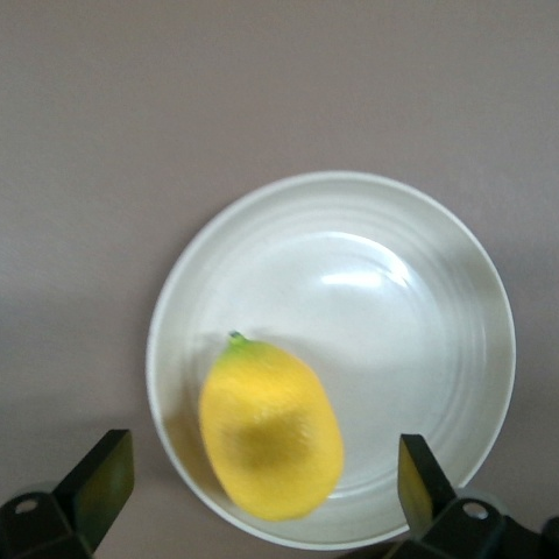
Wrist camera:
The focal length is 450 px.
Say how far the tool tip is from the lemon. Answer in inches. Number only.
1.3
